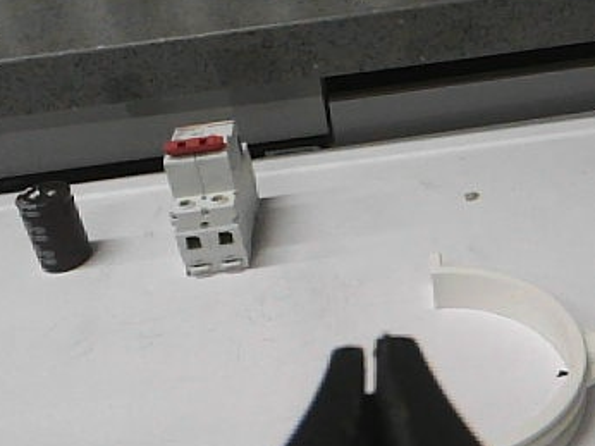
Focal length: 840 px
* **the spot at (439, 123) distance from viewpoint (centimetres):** 58.8
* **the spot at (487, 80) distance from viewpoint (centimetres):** 57.0
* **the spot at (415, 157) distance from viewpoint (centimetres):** 56.1
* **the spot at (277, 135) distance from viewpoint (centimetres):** 59.9
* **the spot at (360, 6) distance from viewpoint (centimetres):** 54.6
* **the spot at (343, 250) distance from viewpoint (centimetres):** 48.2
